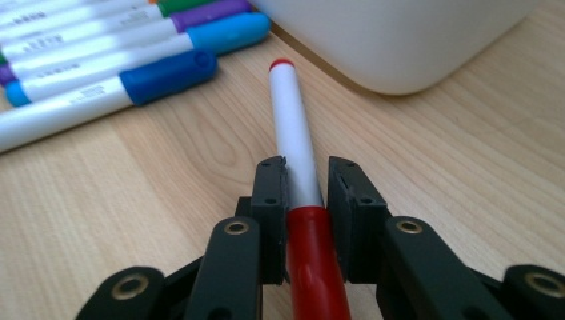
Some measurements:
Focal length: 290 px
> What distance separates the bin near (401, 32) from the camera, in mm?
~116 millimetres
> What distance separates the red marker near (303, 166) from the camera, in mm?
~101 millimetres
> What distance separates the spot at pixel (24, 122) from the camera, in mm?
~126 millimetres
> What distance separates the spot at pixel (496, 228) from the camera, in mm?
~120 millimetres
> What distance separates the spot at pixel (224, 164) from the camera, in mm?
~132 millimetres
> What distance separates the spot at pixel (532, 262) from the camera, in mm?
~113 millimetres
